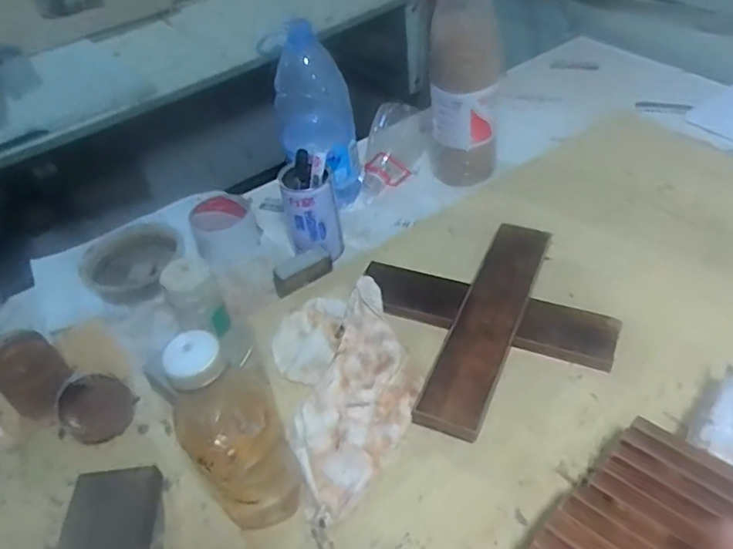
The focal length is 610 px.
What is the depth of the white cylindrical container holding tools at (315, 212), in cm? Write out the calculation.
Opposite edges: (290, 163), (336, 260)
Real size ≈ 13.0 cm
Apparent size = √((336 − 290)² + (260 − 163)²) = 107 px
Depth = focal length × real size / apparent size = 610 × 13.0 / 107 = 74.1 cm
